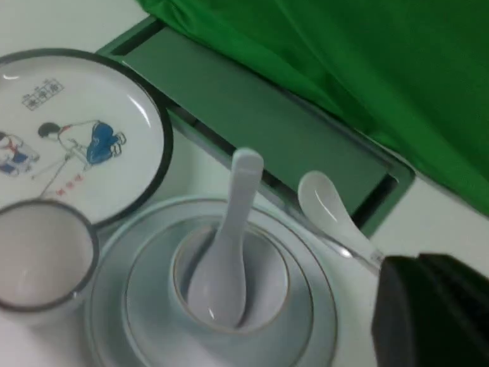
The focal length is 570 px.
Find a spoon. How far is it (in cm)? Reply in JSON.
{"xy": [319, 198], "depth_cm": 45.7}
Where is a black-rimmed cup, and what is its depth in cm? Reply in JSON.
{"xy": [33, 258], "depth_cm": 36.0}
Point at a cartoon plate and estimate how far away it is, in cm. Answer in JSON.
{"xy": [49, 128], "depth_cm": 47.3}
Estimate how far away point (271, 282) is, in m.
0.348
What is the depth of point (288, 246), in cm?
42.4
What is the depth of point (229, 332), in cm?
32.4
